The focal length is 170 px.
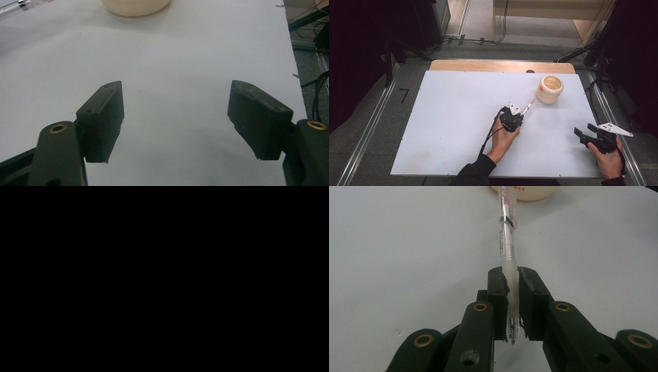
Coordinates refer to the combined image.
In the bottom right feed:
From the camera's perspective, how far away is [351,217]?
16.7 cm

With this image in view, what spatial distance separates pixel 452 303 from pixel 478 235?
78 mm

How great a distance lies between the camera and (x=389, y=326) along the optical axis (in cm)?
11.4

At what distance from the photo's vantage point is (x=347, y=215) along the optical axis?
0.549 ft

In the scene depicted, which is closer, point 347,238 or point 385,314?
point 385,314

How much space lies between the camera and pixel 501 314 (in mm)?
78

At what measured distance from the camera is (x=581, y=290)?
0.486ft

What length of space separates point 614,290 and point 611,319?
0.032m

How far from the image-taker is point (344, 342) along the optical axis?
0.107 m

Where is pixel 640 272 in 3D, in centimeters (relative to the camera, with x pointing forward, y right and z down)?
(16.8, 14.8, -0.7)

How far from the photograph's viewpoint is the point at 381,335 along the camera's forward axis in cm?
11.1

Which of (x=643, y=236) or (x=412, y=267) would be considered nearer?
(x=412, y=267)

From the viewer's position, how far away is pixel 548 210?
0.208m

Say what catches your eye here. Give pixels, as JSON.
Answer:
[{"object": "clear pen", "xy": [506, 236]}]

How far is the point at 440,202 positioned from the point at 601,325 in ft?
0.666

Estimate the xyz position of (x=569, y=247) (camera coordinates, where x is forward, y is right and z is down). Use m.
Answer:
(0.176, 0.079, -0.033)

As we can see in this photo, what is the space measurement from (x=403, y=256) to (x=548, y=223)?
0.158m
